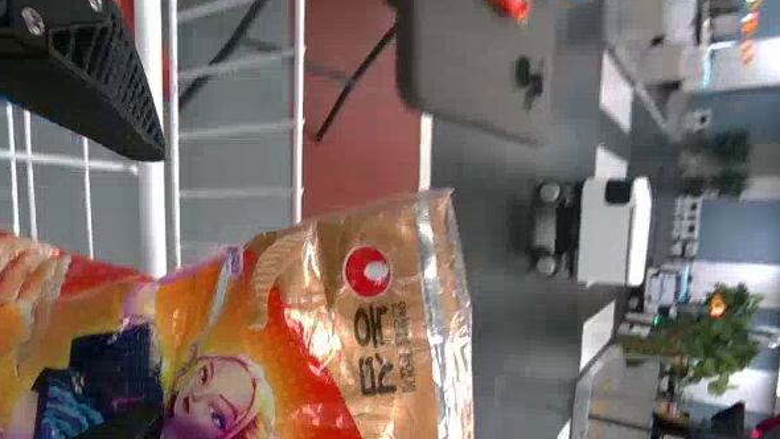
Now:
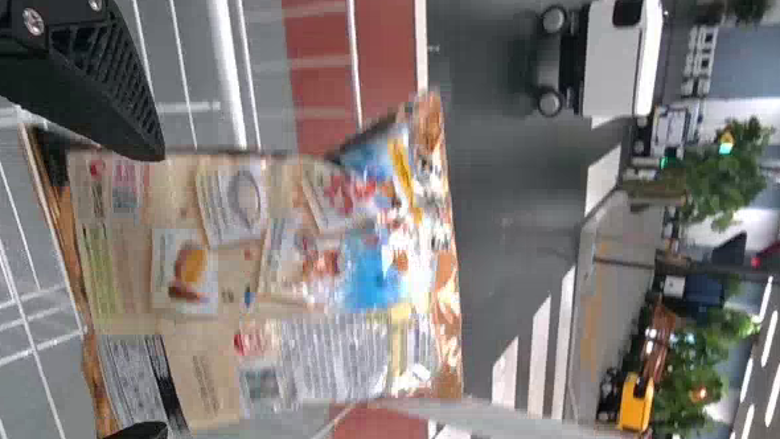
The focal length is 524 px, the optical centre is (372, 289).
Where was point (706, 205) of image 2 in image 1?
[701, 367]
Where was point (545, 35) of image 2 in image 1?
[541, 203]
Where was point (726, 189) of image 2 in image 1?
[720, 353]
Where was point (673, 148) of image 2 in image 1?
[666, 308]
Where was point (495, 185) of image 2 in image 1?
[490, 342]
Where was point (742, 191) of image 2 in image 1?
[736, 355]
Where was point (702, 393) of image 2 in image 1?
out of view
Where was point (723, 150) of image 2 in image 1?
[715, 312]
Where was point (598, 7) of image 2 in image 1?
[591, 184]
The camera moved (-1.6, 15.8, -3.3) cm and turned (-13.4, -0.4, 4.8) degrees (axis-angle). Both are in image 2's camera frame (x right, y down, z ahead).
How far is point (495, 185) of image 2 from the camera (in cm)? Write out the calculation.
Match in image 1: (490, 342)
Lens distortion: small
Without the rotation = (490, 342) rotated by (13.4, 0.4, -4.8) degrees = (493, 209)
Disparity in y = 209 - 185 = 24 px
Pixels from centre = 209 - 289 = -80 px
Depth = (focal length * move down - pixels from centre * move ahead) / disparity = (524 * 15.8 - (-80) * (-3.3)) / 24 = (8279.2 - 264) / 24 = 8015.2 / 24 = 334.0 cm
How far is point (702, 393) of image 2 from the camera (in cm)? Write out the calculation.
Match in image 1: out of view, so can't triangulate
Estimated depth ≈ 783.0 cm
